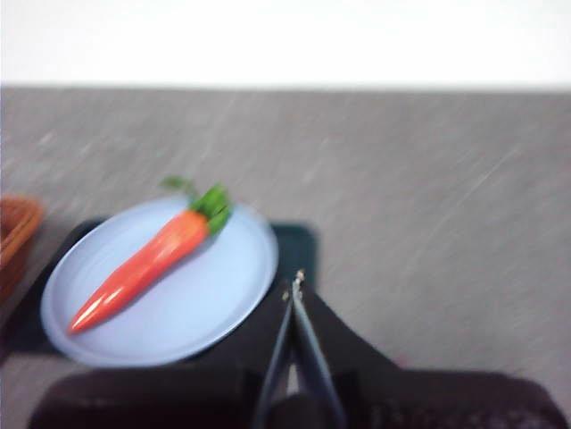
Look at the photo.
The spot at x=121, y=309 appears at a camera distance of 35 cm.
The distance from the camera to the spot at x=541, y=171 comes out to 51 cm.
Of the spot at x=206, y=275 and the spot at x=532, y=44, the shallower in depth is the spot at x=206, y=275.
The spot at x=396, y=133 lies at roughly 60 cm from the camera.
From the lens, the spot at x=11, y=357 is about 33 cm away.
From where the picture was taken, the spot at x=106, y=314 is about 34 cm away.
